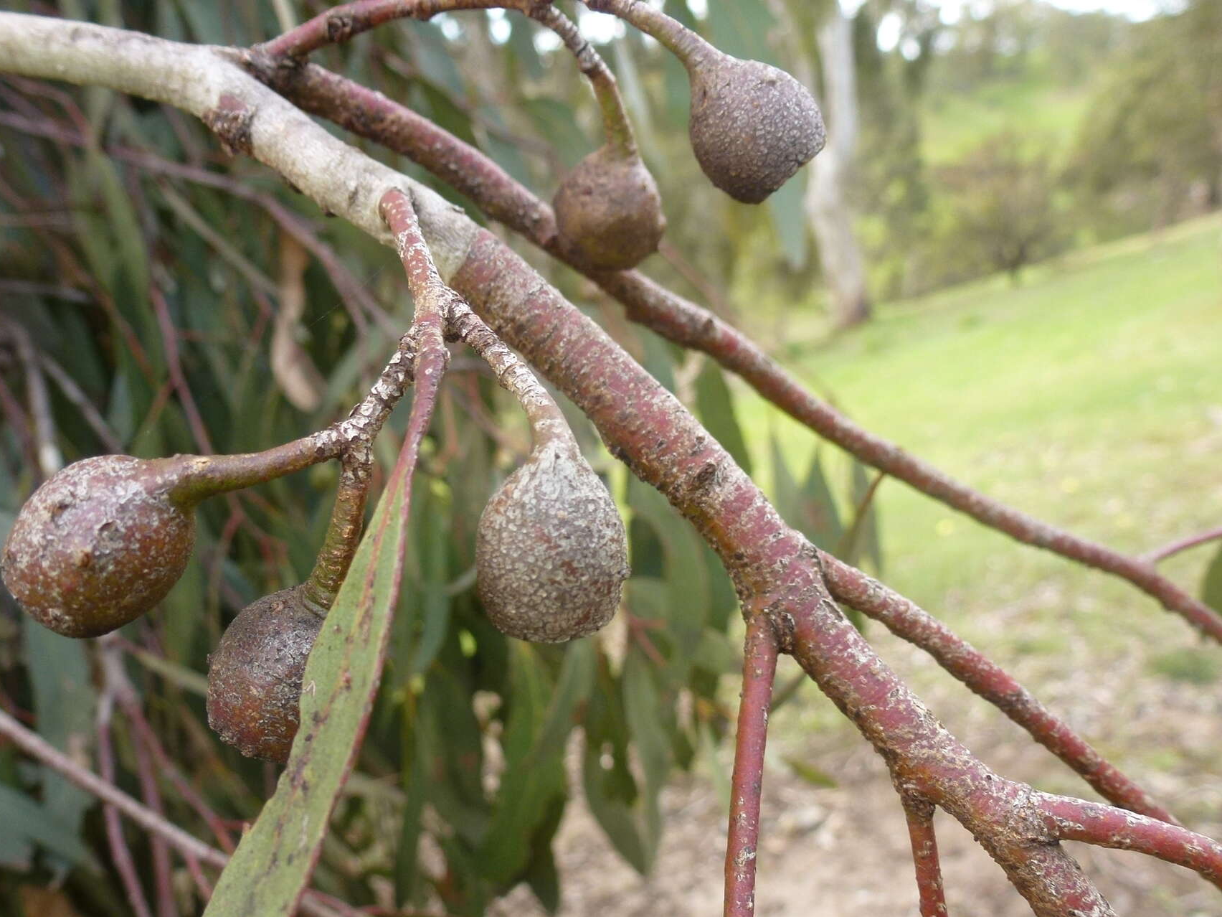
Let me check the distance from the purple-brown gum nut at x=550, y=549 to the slender branchlet at x=341, y=529. 18 mm.
depth from camera for the purple-brown gum nut at x=550, y=549 123 mm.
Find the distance between the cluster of gum nuts at x=519, y=531 and the camera. 123 mm.
i need the depth for the spot at x=358, y=197 148 mm.
Q: distance between the cluster of gum nuts at x=519, y=531 and the spot at x=358, y=197? 44 mm.
If I'm looking through this camera, how far away is the slender branchlet at x=341, y=529? 126 mm.
what depth is the spot at x=424, y=143 at 176 mm.
What's the distance from my viewpoint to the spot at x=769, y=548? 132 mm.
